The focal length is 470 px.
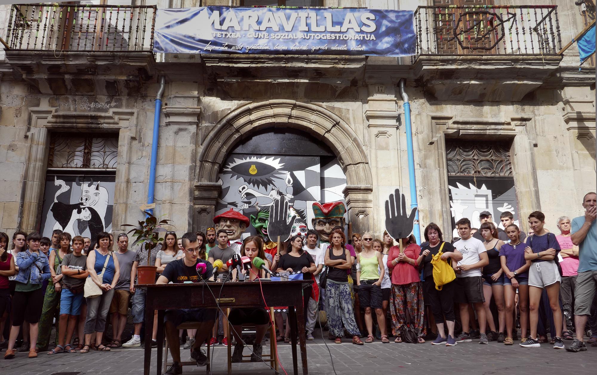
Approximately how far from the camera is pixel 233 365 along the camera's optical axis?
5387 millimetres

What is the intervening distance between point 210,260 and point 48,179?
5276 millimetres

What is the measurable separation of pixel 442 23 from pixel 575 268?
639cm

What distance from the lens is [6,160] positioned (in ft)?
32.7

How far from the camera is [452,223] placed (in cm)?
1052

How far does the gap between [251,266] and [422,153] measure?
251 inches

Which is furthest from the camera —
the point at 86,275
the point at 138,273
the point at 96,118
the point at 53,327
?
the point at 96,118

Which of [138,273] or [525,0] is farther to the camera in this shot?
[525,0]

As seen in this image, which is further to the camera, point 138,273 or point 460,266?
point 460,266

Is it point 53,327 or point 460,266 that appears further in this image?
point 53,327

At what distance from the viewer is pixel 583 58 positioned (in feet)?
32.8

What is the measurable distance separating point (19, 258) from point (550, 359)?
669 centimetres

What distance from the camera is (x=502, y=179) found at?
1087cm

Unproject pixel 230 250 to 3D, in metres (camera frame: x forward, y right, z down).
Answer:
(7.39, -1.06, 0.98)

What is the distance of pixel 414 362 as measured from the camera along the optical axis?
16.8 ft

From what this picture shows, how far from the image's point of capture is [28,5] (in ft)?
35.1

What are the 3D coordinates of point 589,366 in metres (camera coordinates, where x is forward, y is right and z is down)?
(4.72, 2.89, 1.78)

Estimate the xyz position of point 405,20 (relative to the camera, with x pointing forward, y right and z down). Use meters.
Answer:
(10.28, 2.32, -3.62)

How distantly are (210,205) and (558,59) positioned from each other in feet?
26.3

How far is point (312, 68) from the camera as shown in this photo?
1002 centimetres

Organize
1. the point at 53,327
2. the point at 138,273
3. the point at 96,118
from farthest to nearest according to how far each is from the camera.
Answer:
the point at 96,118
the point at 53,327
the point at 138,273

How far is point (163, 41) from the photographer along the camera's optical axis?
9.81 meters

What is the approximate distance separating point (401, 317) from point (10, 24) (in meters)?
10.00
